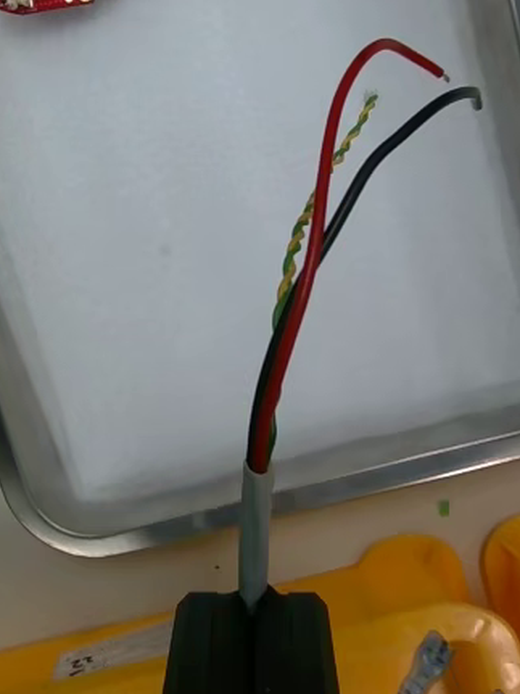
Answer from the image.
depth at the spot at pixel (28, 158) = 26.6 cm.
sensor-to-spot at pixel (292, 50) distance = 25.6 cm.
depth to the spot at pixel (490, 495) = 30.1 cm.
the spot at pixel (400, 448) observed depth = 27.3 cm.
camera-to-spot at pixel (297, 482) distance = 27.2 cm.
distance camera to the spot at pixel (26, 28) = 25.5 cm.
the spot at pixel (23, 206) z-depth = 27.1 cm.
